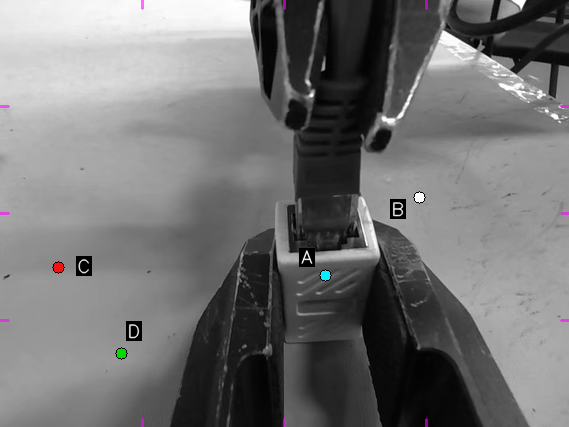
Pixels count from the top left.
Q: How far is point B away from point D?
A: 3.9 inches
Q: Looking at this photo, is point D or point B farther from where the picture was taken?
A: point B
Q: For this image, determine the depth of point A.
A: 2.9 inches
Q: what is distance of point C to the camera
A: 3.8 inches
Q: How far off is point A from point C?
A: 2.9 inches
